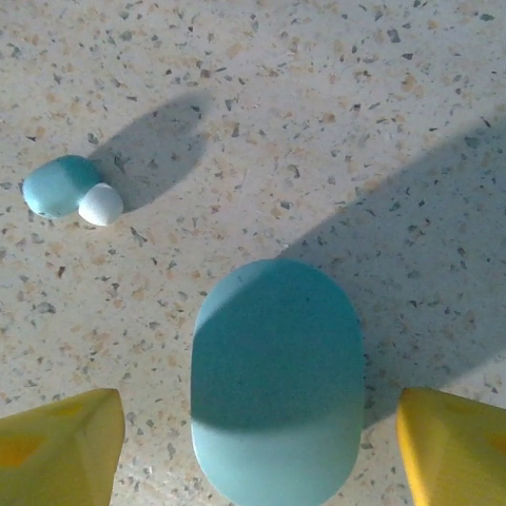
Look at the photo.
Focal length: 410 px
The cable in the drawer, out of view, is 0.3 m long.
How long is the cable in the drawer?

The cable in the drawer is 0.3 m long.

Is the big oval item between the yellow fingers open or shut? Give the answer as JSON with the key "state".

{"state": "shut"}

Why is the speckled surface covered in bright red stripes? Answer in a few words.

No stripes; it's speckled and pale.

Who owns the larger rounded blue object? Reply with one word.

Unknown

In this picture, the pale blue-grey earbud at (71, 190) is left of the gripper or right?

Left.

